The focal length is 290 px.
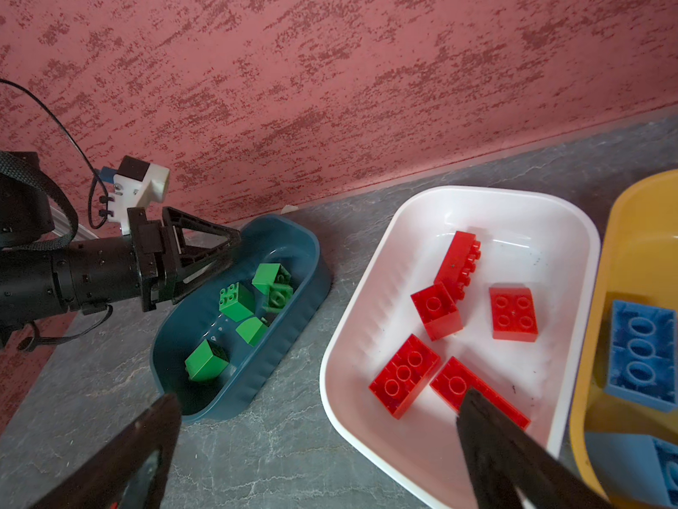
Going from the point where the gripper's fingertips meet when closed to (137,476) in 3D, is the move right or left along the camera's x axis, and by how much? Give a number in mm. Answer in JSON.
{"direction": "left", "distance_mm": 47}

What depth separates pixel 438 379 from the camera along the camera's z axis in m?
0.256

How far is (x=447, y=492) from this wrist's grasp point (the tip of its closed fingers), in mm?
177

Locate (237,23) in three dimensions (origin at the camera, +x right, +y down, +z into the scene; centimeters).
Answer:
(-11.5, -24.4, 30.7)

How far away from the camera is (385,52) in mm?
325

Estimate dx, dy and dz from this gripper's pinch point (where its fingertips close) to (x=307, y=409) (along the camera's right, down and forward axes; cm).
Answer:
(-2.6, 10.7, 21.4)

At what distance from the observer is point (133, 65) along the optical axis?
346 mm

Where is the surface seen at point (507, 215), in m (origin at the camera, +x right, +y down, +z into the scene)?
(0.163, -0.036, 0.294)

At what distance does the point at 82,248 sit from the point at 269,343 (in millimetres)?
191

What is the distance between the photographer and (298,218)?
19.07 inches

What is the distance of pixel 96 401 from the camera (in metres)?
0.439

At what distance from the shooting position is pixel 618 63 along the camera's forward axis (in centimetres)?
32.7

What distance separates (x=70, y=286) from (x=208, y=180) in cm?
33.0

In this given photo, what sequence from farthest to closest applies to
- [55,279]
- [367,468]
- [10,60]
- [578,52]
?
[10,60], [578,52], [367,468], [55,279]

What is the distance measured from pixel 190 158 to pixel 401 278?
0.392m

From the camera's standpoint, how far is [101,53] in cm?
33.8

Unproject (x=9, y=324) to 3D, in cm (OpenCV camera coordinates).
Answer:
(-25.0, 5.0, 19.6)

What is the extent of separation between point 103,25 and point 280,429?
486 mm

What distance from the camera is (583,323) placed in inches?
7.97

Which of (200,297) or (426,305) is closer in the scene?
(426,305)

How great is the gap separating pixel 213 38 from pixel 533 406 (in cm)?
46.7

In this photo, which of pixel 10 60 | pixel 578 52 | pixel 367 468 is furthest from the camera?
pixel 10 60

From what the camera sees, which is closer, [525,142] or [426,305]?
[426,305]

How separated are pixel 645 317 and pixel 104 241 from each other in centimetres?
43.9

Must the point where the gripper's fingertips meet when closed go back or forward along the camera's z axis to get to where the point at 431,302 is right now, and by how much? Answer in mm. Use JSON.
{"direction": "forward", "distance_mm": 183}

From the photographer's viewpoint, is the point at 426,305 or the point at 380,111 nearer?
the point at 426,305

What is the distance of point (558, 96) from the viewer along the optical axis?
357 millimetres
